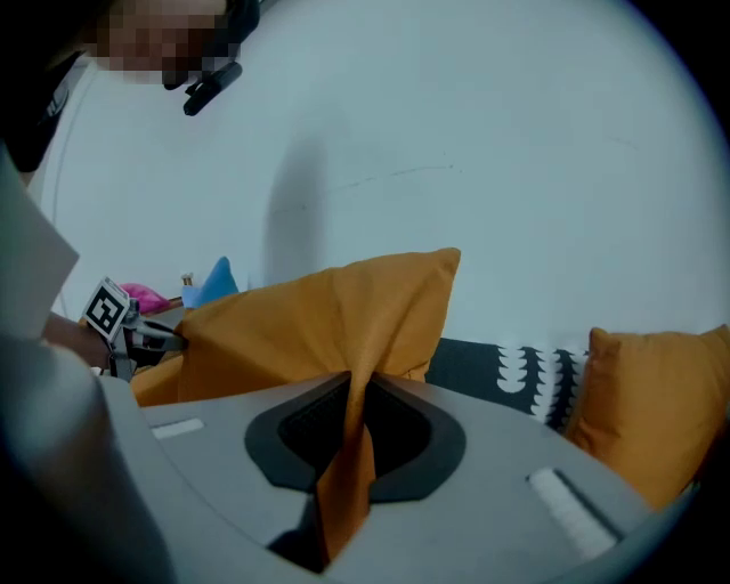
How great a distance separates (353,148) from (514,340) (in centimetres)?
46.8

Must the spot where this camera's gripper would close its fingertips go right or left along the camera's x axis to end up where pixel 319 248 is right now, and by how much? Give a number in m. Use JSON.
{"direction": "left", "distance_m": 0.100}

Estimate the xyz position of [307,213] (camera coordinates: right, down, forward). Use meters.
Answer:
(-0.140, -0.183, 0.383)

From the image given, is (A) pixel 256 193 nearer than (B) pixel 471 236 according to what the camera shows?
No

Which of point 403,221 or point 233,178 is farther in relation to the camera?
point 233,178

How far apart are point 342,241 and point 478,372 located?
35.0cm

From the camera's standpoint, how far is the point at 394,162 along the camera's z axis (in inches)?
10.34

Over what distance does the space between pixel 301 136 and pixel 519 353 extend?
65.3cm

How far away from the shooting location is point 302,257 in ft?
1.389

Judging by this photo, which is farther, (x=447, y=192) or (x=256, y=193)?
(x=256, y=193)

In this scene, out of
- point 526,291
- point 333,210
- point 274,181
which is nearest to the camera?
point 526,291

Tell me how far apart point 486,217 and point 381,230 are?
0.178 m

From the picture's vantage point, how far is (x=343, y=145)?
0.295 m

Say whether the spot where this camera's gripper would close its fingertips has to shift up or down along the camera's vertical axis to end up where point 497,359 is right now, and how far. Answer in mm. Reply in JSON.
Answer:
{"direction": "down", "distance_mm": 60}

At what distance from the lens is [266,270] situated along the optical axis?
20.50 inches

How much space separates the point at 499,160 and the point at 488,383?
34.6 cm

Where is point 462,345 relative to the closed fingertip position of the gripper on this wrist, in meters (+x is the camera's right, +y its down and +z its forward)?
(0.170, 0.040, 0.155)

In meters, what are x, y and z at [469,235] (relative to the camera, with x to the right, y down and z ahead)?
(0.162, -0.085, 0.239)

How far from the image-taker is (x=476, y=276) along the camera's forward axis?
0.816 feet

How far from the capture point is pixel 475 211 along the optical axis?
0.226 m

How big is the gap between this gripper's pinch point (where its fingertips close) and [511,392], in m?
0.268

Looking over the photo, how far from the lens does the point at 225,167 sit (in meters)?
0.538

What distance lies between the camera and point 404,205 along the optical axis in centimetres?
27.7

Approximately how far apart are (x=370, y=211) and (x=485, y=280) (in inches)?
9.27

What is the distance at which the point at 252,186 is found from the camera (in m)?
0.468

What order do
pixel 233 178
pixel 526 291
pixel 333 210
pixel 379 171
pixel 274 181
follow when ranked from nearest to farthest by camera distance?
1. pixel 526 291
2. pixel 379 171
3. pixel 333 210
4. pixel 274 181
5. pixel 233 178

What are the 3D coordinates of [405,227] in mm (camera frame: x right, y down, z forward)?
(69, -109, 286)
